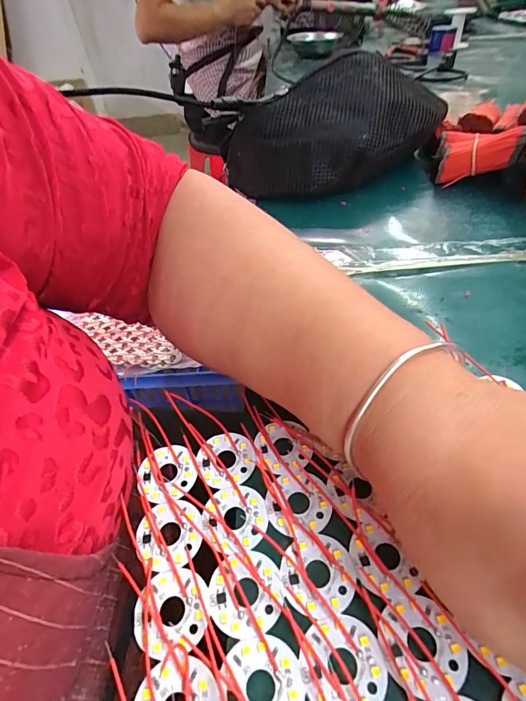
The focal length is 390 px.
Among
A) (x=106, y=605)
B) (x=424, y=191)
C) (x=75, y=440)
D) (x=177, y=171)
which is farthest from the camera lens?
(x=424, y=191)

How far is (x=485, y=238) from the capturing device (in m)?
0.329

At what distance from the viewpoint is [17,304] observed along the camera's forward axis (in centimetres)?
14.5

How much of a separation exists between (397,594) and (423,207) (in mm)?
333

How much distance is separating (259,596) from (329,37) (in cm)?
107.3

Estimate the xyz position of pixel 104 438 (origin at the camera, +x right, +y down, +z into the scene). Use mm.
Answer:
(-75, 42, 183)

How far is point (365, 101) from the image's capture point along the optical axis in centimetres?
38.7

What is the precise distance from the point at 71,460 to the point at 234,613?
0.092m

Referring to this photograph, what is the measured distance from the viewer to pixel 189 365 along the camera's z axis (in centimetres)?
64.5

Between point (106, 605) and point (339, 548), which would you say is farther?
point (106, 605)

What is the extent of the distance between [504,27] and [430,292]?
1132 millimetres

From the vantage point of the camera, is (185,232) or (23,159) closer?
(23,159)

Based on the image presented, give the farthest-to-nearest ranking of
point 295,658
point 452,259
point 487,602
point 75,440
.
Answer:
point 452,259
point 75,440
point 295,658
point 487,602

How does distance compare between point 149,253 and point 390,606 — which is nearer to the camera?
point 390,606

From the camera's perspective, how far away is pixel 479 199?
36.4 cm

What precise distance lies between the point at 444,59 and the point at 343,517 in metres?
0.871

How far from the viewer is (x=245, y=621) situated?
0.507 feet

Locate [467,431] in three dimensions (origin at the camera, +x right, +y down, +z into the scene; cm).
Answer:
(6.8, 2.7, 12.9)

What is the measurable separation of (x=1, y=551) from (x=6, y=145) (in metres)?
0.157

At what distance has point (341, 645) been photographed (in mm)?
147

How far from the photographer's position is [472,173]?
1.235 feet

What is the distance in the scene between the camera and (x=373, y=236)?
344 mm

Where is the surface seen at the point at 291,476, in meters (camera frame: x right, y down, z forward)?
(0.014, 0.063, 0.194)
